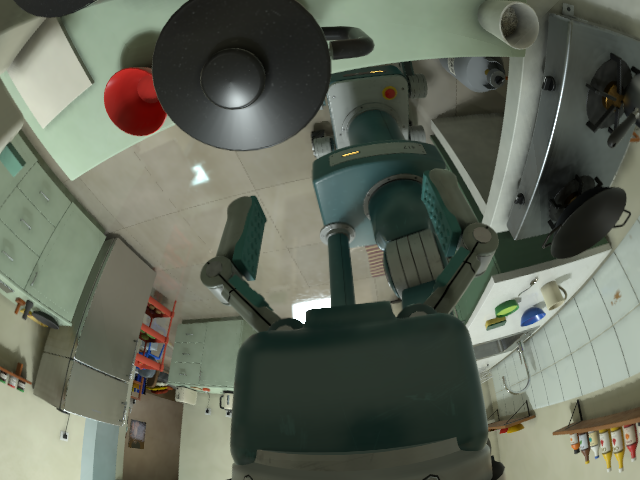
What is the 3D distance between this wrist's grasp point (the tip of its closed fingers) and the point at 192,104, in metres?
0.167

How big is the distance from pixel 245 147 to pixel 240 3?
0.413 ft

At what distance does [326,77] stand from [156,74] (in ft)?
0.452

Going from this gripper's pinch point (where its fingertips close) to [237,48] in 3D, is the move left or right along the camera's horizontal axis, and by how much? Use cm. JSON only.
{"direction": "left", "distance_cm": 6.7}

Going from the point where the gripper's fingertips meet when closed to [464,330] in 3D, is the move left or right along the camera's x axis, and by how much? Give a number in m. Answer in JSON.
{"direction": "right", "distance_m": 0.023}

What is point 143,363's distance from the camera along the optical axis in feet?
7.251

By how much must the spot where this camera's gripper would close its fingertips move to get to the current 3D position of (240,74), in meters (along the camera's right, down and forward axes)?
(-0.066, -0.098, 0.053)

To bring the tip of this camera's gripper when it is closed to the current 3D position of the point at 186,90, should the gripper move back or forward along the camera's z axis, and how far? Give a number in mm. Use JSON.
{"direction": "forward", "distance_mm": 69}

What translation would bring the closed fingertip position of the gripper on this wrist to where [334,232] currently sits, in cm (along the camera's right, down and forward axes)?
(2.6, 0.2, 55.2)

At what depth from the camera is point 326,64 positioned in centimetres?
18.2

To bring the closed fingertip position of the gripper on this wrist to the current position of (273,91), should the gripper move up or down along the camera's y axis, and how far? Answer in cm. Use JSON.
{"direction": "up", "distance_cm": 9.5}

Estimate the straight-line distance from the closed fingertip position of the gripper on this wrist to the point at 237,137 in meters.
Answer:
0.153

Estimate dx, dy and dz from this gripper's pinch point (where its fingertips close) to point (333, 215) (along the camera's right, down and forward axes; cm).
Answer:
(2.2, -3.7, 53.4)

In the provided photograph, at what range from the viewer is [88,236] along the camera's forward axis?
1631mm

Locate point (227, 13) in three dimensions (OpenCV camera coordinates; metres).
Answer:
(-0.064, -0.158, 0.144)

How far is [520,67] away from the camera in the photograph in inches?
17.06

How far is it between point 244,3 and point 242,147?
0.413ft

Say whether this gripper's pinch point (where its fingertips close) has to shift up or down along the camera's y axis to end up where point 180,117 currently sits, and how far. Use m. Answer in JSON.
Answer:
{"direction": "up", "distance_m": 0.086}

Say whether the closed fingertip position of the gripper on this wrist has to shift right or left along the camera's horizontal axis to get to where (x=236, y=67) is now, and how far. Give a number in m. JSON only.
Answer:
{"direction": "left", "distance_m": 0.068}

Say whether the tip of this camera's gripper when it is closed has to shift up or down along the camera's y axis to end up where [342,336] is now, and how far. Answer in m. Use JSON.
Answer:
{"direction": "down", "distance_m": 0.041}
